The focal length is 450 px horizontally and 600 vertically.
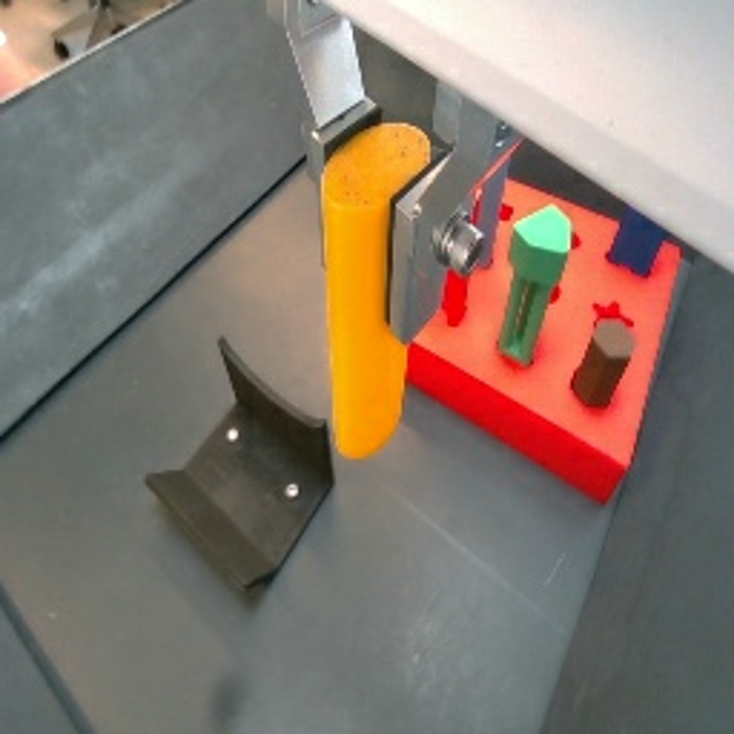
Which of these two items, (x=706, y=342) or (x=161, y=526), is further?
(x=706, y=342)

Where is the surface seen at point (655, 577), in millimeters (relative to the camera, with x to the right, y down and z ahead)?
(209, 111, 312)

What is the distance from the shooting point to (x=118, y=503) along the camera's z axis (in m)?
0.404

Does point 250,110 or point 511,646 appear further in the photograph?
point 250,110

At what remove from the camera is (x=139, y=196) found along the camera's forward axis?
0.527 m

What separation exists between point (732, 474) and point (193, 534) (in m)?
0.402

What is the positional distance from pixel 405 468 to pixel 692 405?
252mm

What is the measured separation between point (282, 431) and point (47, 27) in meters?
3.400

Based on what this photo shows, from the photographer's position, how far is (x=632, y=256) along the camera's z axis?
1.442 feet

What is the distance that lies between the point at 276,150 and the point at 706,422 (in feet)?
1.798

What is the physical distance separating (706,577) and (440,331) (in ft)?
0.775

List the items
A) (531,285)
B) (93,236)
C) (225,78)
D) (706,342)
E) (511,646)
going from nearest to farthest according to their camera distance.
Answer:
(511,646)
(531,285)
(706,342)
(93,236)
(225,78)

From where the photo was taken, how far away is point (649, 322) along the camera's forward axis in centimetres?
41.3

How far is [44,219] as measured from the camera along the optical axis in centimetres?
47.5

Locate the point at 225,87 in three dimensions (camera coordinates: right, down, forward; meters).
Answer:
(-0.179, -0.281, 0.596)

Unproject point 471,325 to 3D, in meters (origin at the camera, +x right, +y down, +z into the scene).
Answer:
(0.106, -0.029, 0.421)

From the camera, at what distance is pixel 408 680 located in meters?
0.325

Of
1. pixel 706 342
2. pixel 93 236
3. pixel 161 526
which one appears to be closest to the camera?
pixel 161 526

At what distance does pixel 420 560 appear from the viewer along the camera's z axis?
36.7cm

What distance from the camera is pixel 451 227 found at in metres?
0.114

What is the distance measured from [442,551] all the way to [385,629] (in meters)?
0.067

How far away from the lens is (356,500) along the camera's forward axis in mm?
395

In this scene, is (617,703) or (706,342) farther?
(706,342)
